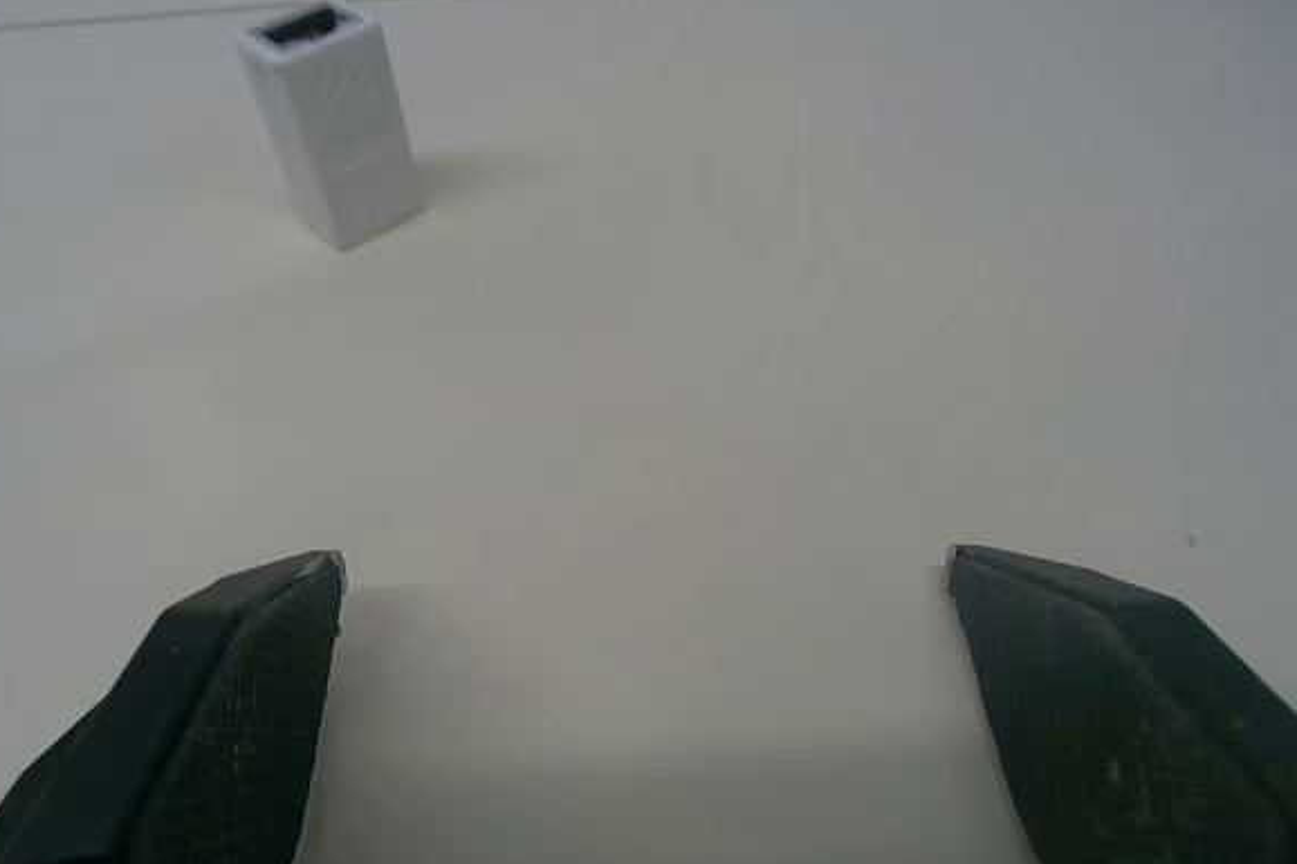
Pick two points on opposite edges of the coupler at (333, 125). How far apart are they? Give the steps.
Real size: about 2.2 cm
Edges: (272, 147), (399, 102)
Apparent size = sqrt((399 - 272)^2 + (147 - 102)^2) = 135 px
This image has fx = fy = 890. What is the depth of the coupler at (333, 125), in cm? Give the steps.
Depth = focal length * real size / apparent size = 890 * 2.2 / 135 = 14.5 cm
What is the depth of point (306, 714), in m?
0.083
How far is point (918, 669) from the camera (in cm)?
9.8
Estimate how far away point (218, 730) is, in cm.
6.7
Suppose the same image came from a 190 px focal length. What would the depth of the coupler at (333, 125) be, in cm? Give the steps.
Depth = focal length * real size / apparent size = 190 * 2.2 / 135 = 3.1 cm
